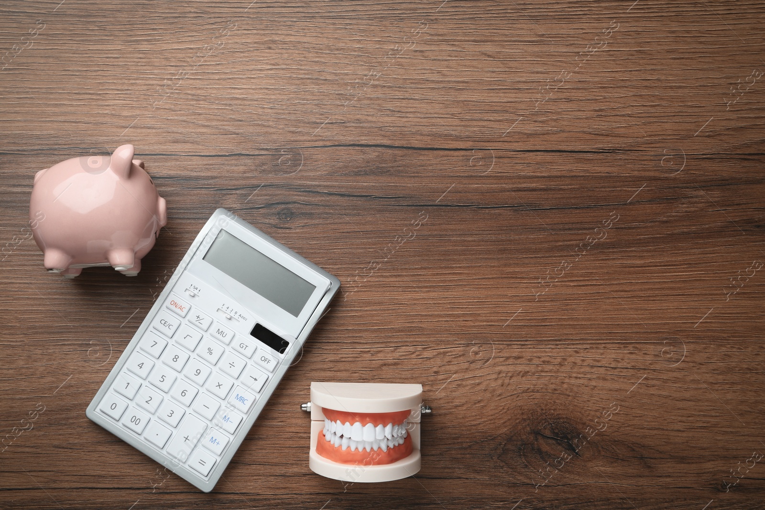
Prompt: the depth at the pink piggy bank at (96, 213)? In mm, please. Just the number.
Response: 387

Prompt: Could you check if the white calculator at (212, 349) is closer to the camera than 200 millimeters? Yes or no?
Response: No

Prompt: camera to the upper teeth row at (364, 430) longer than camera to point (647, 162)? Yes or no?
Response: No

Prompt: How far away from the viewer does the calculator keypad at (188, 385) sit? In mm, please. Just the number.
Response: 435

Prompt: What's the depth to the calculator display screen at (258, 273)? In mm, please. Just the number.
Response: 434

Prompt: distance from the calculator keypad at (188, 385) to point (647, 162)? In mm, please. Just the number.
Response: 383

